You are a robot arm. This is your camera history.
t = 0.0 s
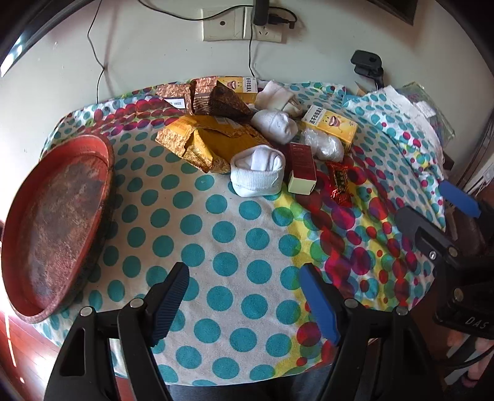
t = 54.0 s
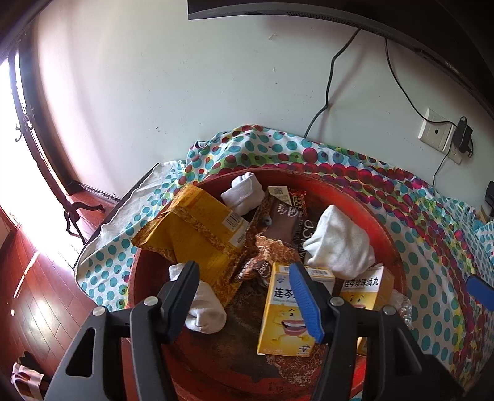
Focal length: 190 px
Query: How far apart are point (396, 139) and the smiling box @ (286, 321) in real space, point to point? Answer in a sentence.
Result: That's roughly 44.5 centimetres.
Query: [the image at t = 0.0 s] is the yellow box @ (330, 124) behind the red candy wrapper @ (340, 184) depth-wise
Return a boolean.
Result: true
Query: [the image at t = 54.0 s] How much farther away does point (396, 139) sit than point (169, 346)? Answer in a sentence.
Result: Point (396, 139) is 15.4 centimetres farther back.
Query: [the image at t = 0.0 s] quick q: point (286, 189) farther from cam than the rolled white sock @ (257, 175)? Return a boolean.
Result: true
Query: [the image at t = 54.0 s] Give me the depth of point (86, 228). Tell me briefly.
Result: Maybe 105.9 centimetres.
